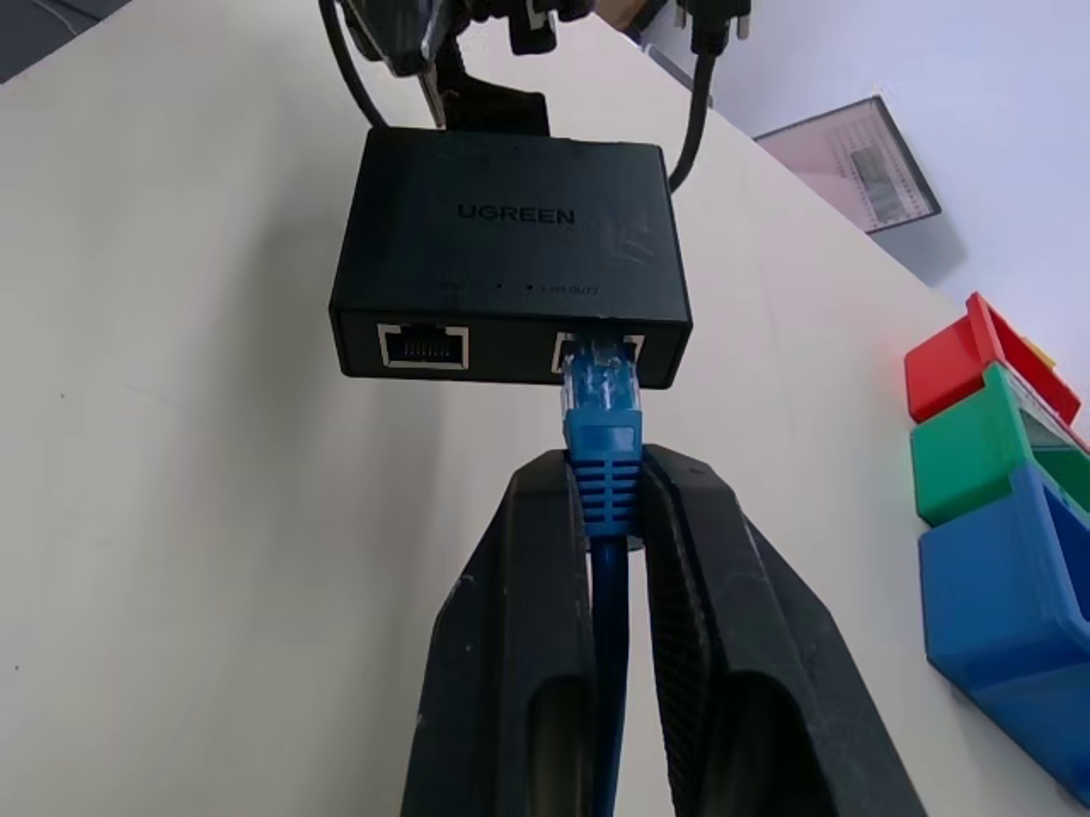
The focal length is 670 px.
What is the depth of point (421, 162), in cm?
14.4
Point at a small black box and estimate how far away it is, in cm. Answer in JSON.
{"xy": [494, 245], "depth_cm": 13.1}
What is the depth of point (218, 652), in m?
0.180
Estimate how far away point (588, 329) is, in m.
0.124
